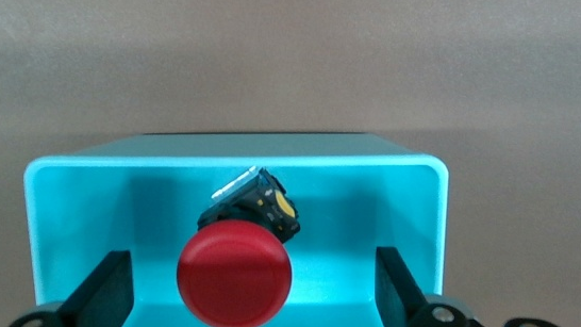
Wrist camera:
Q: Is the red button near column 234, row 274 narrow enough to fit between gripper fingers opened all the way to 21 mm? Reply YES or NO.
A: NO
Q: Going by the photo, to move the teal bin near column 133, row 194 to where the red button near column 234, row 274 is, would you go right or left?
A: right
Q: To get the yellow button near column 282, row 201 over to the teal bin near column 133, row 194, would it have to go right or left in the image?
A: left
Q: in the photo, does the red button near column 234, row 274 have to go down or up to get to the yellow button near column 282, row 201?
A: up
